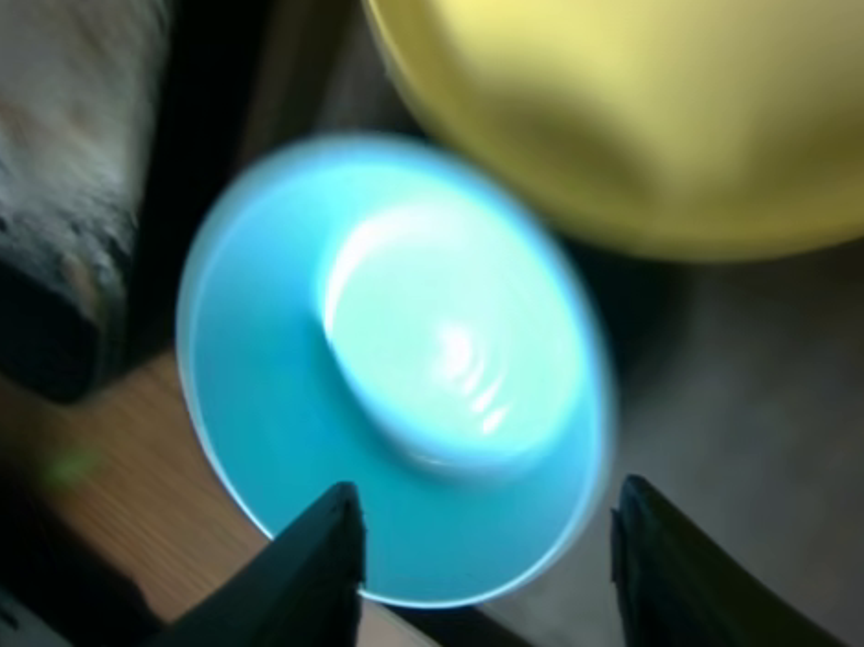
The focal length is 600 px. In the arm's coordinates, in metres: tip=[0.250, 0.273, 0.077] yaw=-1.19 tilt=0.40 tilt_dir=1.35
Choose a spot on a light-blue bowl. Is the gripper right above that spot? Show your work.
Light-blue bowl: at (480, 493)
Where the gripper would land: (568, 389)
Error right in the image ≈ -0.026 m
Error up in the image ≈ -0.037 m
Image right, in the arm's axes = (cos(yaw), sin(yaw)) = (cos(-1.19), sin(-1.19)) = (0.372, -0.928)
Image up, in the arm's axes = (-sin(yaw), cos(yaw)) = (0.928, 0.372)
Move = error right * image right + error up * image up = -0.026 * (0.372, -0.928) + (-0.037) * (0.928, 0.372) = (-0.044, 0.010) m
Goal = tip + move = (0.250, 0.273) + (-0.044, 0.010) = (0.206, 0.283) m
Length of the move = sqrt((-0.044)^2 + 0.010^2) = 0.045 m
Lined up (within 0.02 m)? 0.045 >= 0.02, so no
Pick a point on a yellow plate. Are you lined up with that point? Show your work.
Yellow plate: at (717, 122)
Where the gripper would land: (568, 389)
Error right in the image ≈ 0.033 m
Error up in the image ≈ 0.070 m
Image right, in the arm's axes = (cos(yaw), sin(yaw)) = (cos(-1.19), sin(-1.19)) = (0.372, -0.928)
Image up, in the arm's axes = (-sin(yaw), cos(yaw)) = (0.928, 0.372)
Move = error right * image right + error up * image up = 0.033 * (0.372, -0.928) + 0.070 * (0.928, 0.372) = (0.077, -0.005) m
Goal = tip + move = (0.250, 0.273) + (0.077, -0.005) = (0.327, 0.268) m
Length of the move = sqrt(0.077^2 + (-0.005)^2) = 0.077 m
Lined up (within 0.02 m)? 0.077 >= 0.02, so no
